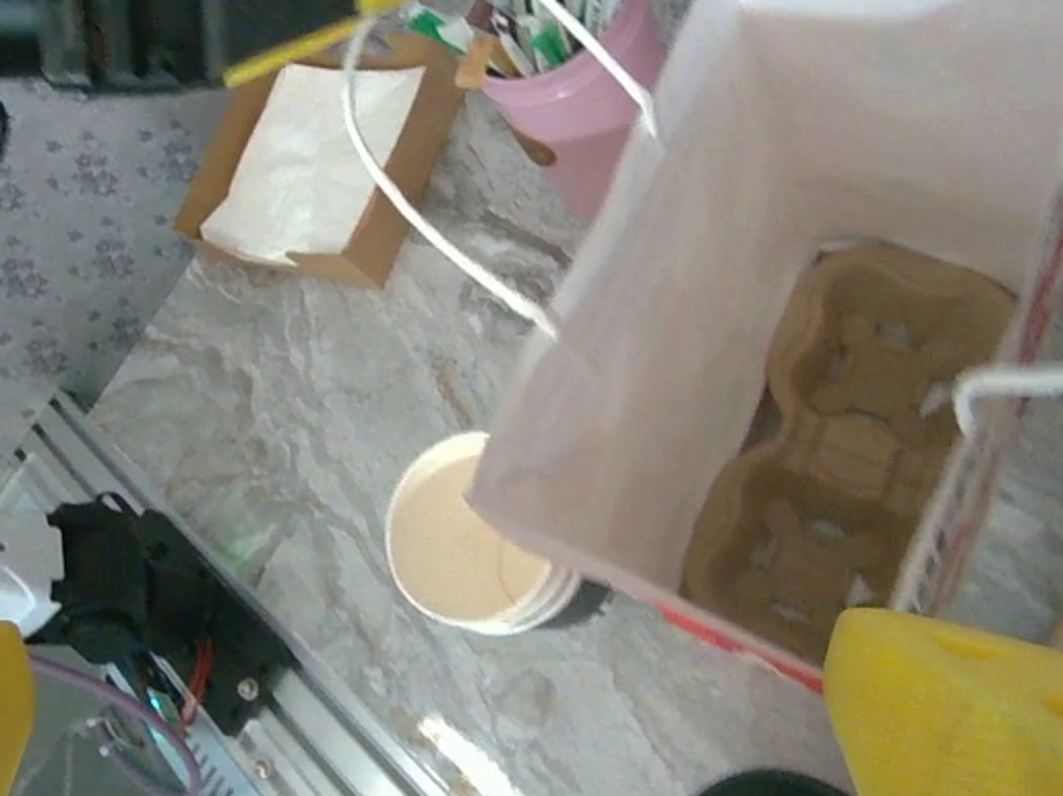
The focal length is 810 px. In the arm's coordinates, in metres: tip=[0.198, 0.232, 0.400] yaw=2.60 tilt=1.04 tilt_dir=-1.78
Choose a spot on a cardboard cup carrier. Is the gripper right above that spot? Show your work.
Cardboard cup carrier: pixel (842, 443)
Spot straight below the gripper: (817, 755)
Error right in the picture ≈ 0.048 m
Error up in the picture ≈ 0.132 m
Picture right, in the arm's axes = (cos(yaw), sin(yaw)) = (cos(2.60), sin(2.60)) = (-0.857, 0.516)
Picture up, in the arm's axes = (-sin(yaw), cos(yaw)) = (-0.516, -0.857)
Move = error right × picture right + error up × picture up = 0.048 × (-0.857, 0.516) + 0.132 × (-0.516, -0.857) = (-0.109, -0.088) m
New position = tip + move = (0.198, 0.232) + (-0.109, -0.088) = (0.089, 0.144) m
Distance to move = √((-0.109)² + (-0.088)²) = 0.140 m
Lined up (within 0.02 m)? 0.140 ≥ 0.02, so no
